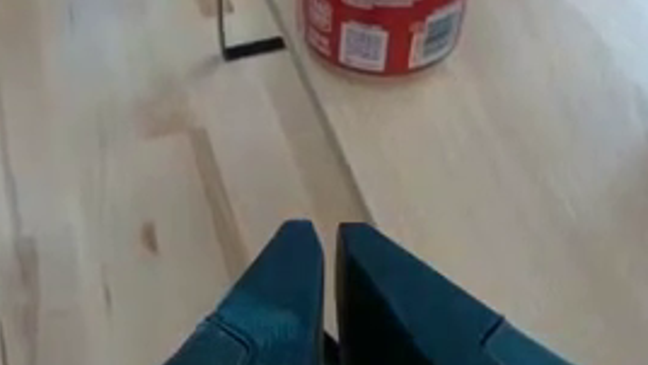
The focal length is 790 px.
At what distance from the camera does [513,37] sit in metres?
0.32

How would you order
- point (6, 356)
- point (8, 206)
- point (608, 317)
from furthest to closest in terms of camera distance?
point (8, 206), point (6, 356), point (608, 317)

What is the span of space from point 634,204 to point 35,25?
1.366ft

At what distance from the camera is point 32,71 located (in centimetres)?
50.3

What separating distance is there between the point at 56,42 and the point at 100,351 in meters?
0.23

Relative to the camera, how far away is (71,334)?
1.300 feet

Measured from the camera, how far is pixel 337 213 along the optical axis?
446mm

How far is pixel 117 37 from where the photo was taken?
1.720ft

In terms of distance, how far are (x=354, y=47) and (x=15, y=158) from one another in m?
0.27

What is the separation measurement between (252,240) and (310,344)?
0.36 metres

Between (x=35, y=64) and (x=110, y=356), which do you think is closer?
(x=110, y=356)

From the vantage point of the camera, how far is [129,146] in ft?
1.54

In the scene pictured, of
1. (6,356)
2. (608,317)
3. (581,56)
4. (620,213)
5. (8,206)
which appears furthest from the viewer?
(8,206)

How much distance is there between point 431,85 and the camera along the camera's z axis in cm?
30.4

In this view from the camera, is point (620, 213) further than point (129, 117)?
No

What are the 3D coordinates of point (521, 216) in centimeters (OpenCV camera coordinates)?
(6.6, 1.1, 27.1)

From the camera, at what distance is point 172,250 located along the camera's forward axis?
42.8cm

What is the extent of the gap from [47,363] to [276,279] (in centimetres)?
33.9

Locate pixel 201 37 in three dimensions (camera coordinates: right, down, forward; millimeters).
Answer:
(-84, -100, 527)

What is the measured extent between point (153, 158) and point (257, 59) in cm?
10.3

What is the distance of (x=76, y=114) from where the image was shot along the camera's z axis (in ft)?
1.58

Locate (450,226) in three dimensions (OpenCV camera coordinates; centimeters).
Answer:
(4.2, 1.4, 26.9)

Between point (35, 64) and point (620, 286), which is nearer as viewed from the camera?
point (620, 286)
